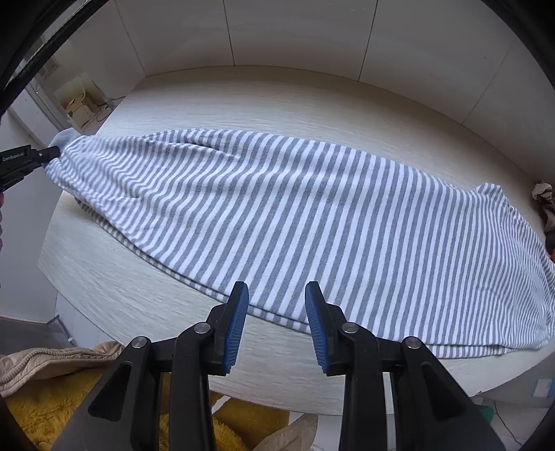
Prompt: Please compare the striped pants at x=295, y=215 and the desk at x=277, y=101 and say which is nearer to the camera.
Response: striped pants

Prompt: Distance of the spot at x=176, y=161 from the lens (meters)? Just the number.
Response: 0.198

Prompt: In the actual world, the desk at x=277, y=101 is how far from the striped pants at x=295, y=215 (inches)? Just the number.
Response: 6.3

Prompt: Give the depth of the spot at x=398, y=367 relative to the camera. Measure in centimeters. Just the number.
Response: 5.9

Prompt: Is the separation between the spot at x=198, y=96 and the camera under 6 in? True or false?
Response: false

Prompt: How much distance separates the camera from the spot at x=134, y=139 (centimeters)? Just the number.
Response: 20.4

